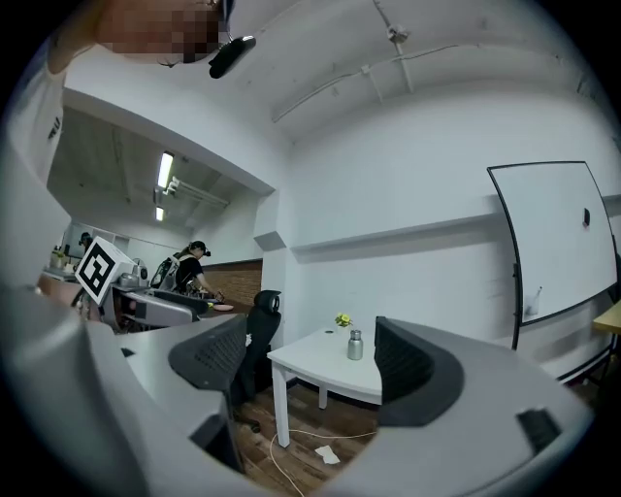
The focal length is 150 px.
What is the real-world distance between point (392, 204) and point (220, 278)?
10.140 feet

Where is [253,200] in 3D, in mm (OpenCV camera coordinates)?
(-957, -766, 2278)

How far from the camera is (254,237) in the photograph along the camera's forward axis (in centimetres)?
156.7

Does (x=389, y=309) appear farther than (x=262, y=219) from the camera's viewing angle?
No

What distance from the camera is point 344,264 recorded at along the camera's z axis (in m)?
1.269

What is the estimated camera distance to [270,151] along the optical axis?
5.180 ft

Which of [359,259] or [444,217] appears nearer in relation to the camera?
[444,217]

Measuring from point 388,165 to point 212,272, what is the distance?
3741mm

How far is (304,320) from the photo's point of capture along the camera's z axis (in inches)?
53.57

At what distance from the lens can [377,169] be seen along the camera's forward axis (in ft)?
3.617

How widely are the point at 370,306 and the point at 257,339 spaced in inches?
33.61

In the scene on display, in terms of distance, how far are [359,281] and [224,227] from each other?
279.5 centimetres

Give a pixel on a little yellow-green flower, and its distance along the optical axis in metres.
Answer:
[342,320], 0.922 metres

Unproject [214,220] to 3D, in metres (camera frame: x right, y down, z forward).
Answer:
(-2.429, -0.648, 3.271)

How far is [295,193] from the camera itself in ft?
5.312

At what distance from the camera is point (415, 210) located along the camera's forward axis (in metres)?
0.872

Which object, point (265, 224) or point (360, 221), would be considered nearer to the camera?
point (360, 221)

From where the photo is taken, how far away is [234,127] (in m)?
1.194
